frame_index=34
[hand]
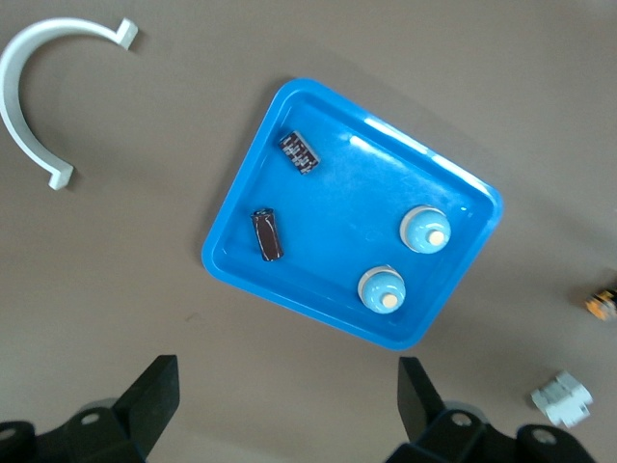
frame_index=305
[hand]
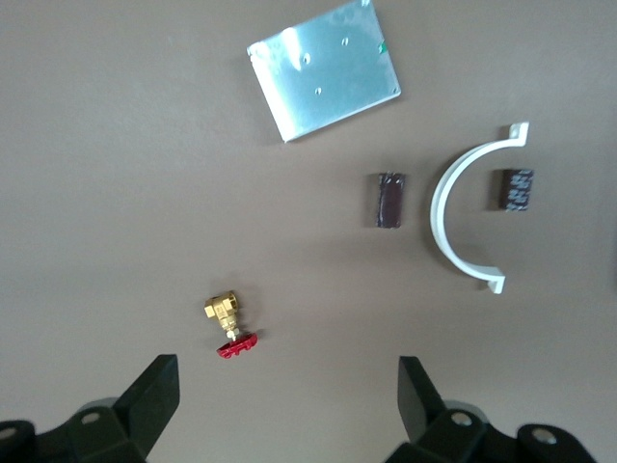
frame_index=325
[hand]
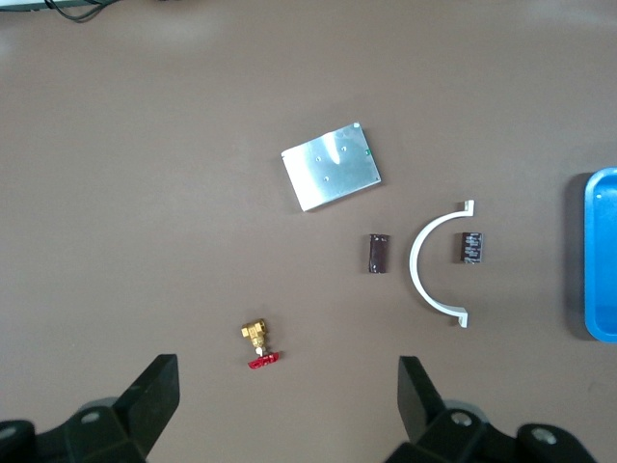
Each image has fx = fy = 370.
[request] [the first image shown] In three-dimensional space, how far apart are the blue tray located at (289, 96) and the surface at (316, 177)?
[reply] Around 10.4 cm.
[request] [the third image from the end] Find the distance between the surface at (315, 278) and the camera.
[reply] Around 51.6 cm.
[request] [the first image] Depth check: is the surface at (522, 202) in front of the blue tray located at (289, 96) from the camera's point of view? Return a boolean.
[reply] False
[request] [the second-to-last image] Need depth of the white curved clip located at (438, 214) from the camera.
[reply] Around 42.7 cm.
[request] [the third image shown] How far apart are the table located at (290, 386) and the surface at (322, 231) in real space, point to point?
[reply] Around 27.2 cm.
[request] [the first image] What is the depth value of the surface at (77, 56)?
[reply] Around 39.7 cm.
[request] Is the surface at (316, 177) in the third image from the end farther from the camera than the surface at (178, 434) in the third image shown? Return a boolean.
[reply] False
